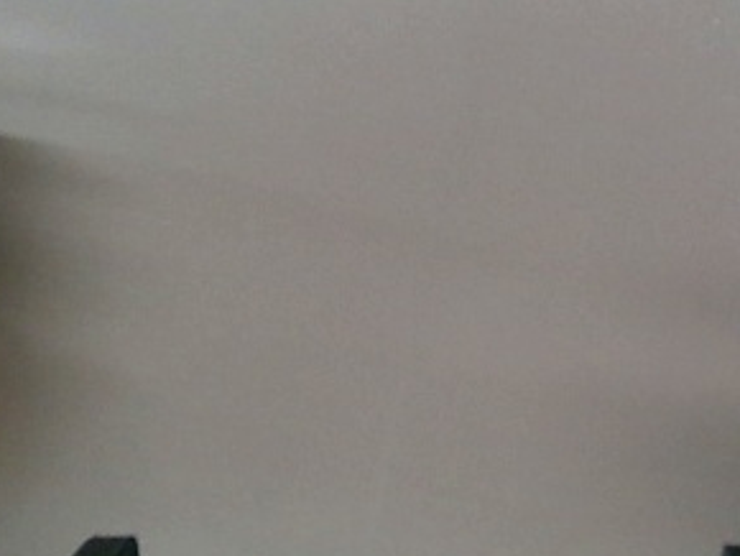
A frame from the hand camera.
Operator: Calculate the distance from the point at (x=210, y=483) to the point at (x=11, y=399). [centimeters]
Robot: 13.0
Operator: How long would a straight line from the point at (x=511, y=34) to the point at (x=575, y=202) be, in centimeters?
Robot: 10.0
Operator: how far away is the point at (x=611, y=327) from the point at (x=320, y=70)
[centimeters]
Robot: 22.0
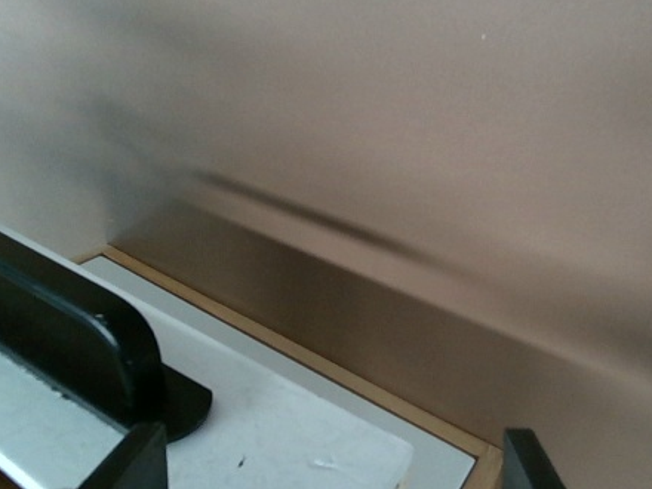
Operator: Calculate the distance from the point at (x=415, y=335) to the point at (x=65, y=145). [centimeters]
Robot: 30.7
Operator: How long would a straight line from the point at (x=148, y=185) to the point at (x=214, y=334) be, in centimeters?
Robot: 11.3
Operator: how far away is the point at (x=583, y=230) from the point at (x=191, y=153)
[centimeters]
Robot: 24.0
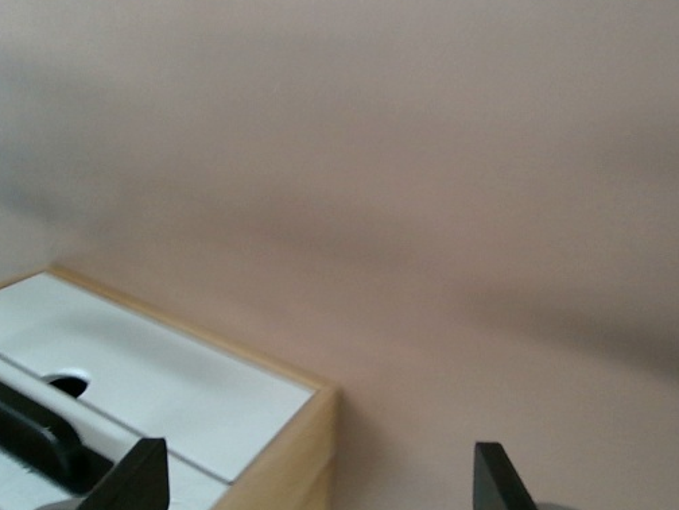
Operator: Calculate the distance from the point at (x=276, y=340) to the point at (x=313, y=312). [centimeters]
Robot: 5.0
Operator: How long would a straight line from the point at (x=602, y=262) to the point at (x=338, y=363) be, in centimeters?
Robot: 20.2
Operator: how far away is the point at (x=453, y=101) from the point at (x=573, y=294)
[centimeters]
Robot: 12.5
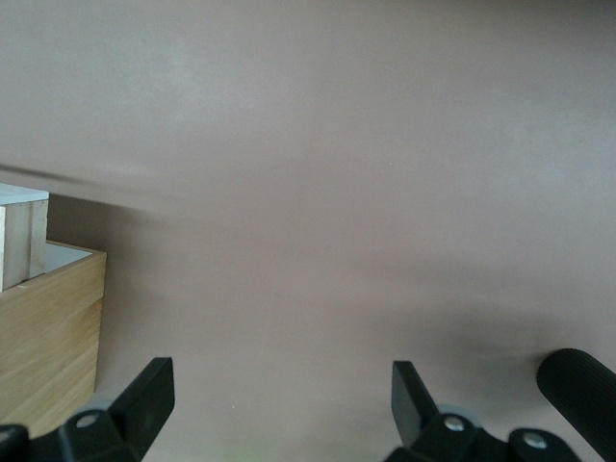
Operator: Calculate the distance from the point at (x=424, y=245) to the point at (x=597, y=173). [centimeters]
Robot: 26.1
Operator: How long would a straight line from the point at (x=398, y=344) to the point at (x=218, y=305) be, in centimeters?
Robot: 29.2
Operator: how far away is the point at (x=257, y=154) from the point at (x=121, y=19)
[centimeters]
Robot: 26.0
